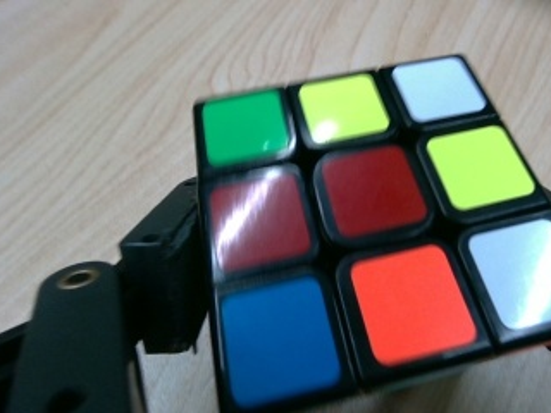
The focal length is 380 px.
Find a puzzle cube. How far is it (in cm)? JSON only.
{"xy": [377, 233], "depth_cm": 6.8}
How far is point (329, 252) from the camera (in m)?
0.07
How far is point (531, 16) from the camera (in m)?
0.17
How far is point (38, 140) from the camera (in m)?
0.14
